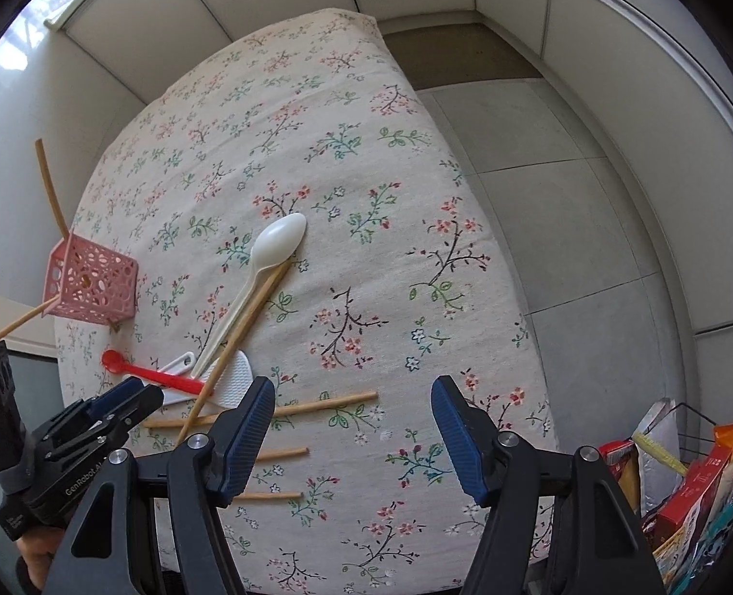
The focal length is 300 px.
Give the pixel coordinates of the table.

(363, 183)

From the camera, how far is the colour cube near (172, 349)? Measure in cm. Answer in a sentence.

I can't answer that: there isn't a colour cube in the photo.

Find a tiled floor and give the pixel.

(580, 197)

